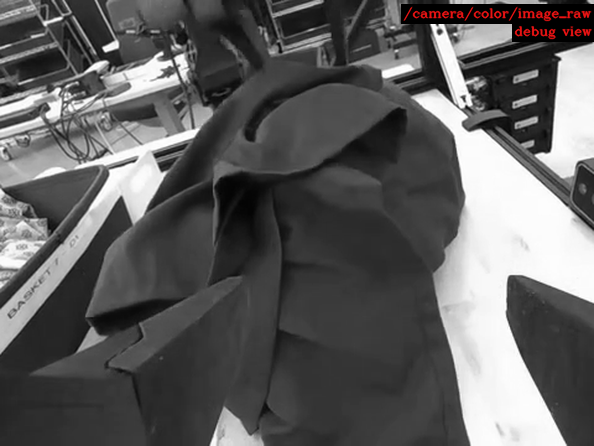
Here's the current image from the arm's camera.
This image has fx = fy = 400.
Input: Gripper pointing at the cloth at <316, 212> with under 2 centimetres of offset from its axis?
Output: No.
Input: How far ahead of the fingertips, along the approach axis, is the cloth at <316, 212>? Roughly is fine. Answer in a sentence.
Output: Along where the gripper points, the separation between its tips and the cloth at <316, 212> is 13 centimetres.
